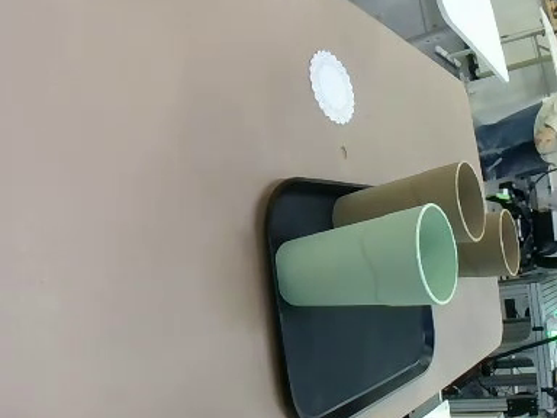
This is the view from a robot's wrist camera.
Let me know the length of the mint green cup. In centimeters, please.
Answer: 17.0 centimetres
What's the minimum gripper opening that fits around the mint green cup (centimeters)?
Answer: 7.3 centimetres
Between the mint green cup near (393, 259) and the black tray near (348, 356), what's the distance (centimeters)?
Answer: 21.0 centimetres
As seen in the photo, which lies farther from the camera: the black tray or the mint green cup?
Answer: the black tray
